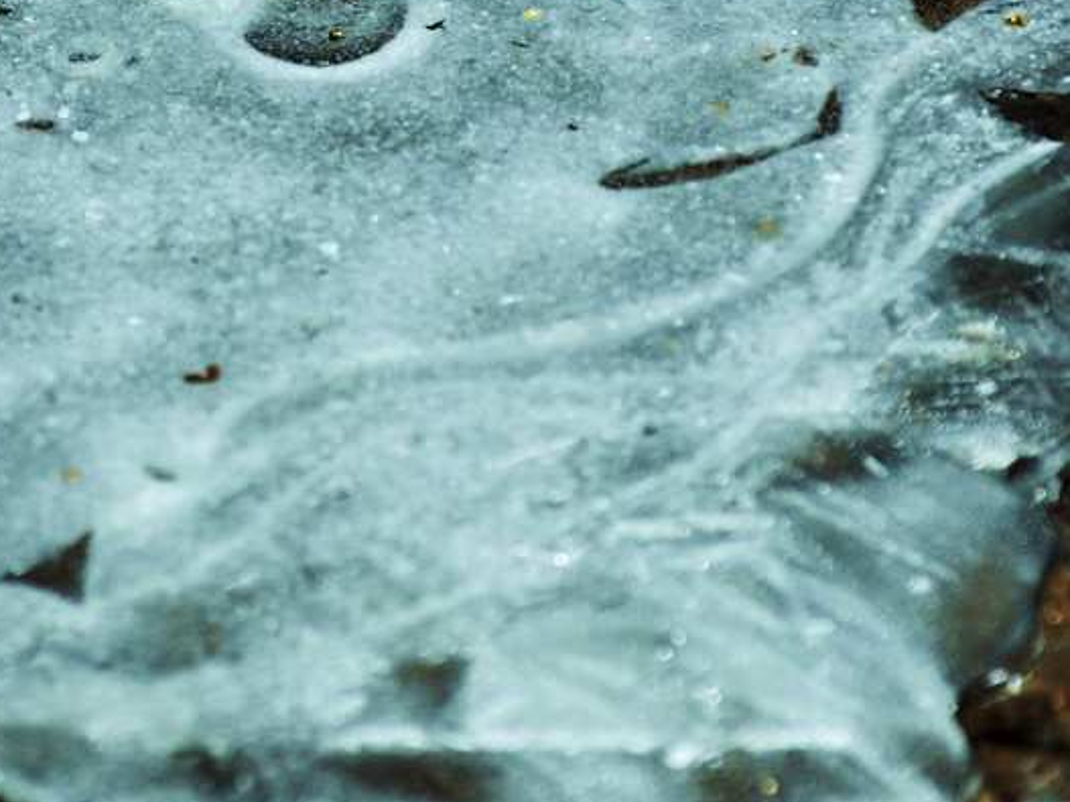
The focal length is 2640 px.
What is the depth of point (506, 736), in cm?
56.8
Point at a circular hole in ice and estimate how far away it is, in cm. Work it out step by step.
Pixel: (327, 21)
Edge pixels: (246, 33), (407, 7)
Size in pixels = sqrt((407 - 246)^2 + (33 - 7)^2) = 163 px
True size ≈ 4.1 cm
Depth = focal length * true size / size in pixels = 2640 * 4.1 / 163 = 66.4 cm
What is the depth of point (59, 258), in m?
0.630
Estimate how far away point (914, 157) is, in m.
0.640
